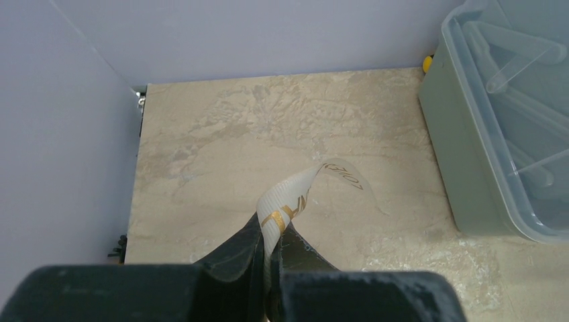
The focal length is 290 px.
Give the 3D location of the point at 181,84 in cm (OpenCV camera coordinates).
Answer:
(-14.3, -10.3, 38.5)

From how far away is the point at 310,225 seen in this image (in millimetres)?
318

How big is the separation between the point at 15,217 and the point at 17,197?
15 millimetres

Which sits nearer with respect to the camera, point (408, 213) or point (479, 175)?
point (479, 175)

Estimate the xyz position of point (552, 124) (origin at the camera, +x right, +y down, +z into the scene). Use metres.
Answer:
(0.171, -0.024, 0.185)

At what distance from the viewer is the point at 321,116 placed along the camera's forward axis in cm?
36.3

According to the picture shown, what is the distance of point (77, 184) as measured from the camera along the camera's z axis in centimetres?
28.3

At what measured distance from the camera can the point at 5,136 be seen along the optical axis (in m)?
0.214

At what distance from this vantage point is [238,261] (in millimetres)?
77

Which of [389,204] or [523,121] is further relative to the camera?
[389,204]

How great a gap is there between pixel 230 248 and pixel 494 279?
0.322m

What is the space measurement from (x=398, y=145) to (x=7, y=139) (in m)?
0.368

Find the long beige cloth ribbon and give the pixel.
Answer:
(294, 189)

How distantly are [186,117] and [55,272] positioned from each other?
358 mm

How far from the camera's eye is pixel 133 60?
347mm

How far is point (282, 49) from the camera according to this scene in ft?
1.132

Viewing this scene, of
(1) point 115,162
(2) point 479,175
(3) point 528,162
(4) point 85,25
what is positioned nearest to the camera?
(3) point 528,162

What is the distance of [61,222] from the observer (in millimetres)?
261
